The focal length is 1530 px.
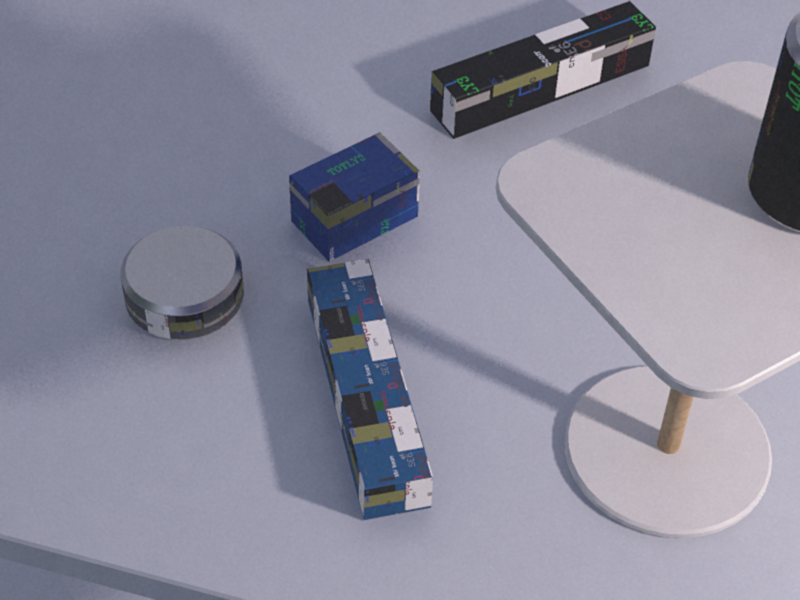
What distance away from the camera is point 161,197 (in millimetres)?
1166

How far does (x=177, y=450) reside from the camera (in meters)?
1.013

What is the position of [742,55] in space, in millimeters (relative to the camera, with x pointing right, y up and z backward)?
(289, 206, -1288)

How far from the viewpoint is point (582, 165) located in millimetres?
865

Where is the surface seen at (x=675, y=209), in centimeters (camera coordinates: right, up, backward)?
(15.2, 5.0, -84.4)

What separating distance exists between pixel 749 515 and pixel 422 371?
0.787 feet

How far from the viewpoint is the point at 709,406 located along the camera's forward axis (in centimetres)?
103.5

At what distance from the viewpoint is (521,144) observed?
3.975 feet

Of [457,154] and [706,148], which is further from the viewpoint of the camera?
[457,154]

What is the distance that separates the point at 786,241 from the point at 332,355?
0.326 metres

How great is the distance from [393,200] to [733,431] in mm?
297

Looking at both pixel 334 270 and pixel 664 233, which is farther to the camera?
pixel 334 270

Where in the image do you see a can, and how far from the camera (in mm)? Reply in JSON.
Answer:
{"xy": [182, 282], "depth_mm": 1063}

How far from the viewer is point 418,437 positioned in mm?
979

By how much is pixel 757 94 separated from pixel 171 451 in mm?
439

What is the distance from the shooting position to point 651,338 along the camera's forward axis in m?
0.783

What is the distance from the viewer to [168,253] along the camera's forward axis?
108.1 cm

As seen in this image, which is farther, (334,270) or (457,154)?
(457,154)
